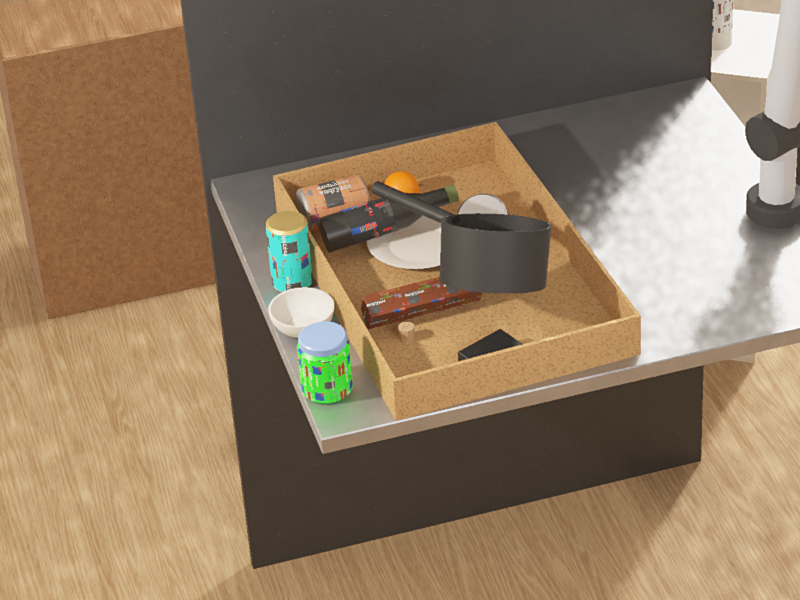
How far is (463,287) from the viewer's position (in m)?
3.619

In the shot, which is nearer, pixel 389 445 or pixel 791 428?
pixel 389 445

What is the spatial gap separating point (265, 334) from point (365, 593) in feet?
1.926

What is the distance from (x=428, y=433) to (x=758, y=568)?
26.98 inches

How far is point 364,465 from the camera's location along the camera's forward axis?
180.92 inches

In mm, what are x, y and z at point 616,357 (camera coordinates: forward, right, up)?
(3651, 331, -88)

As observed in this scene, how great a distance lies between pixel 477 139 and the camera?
4080 mm

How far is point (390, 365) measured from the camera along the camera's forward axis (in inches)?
144.62

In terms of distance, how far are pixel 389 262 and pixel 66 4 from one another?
155.0 cm

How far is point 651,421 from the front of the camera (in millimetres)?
4748

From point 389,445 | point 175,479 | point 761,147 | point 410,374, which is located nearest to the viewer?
point 410,374

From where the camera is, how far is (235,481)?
16.007ft

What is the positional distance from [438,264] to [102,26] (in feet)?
4.818

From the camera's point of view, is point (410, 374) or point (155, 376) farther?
point (155, 376)

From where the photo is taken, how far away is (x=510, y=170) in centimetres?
404.9

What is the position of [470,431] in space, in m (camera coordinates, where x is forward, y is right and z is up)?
(4.624, 0.137, -0.255)

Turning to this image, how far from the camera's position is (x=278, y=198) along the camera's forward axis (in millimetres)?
3989
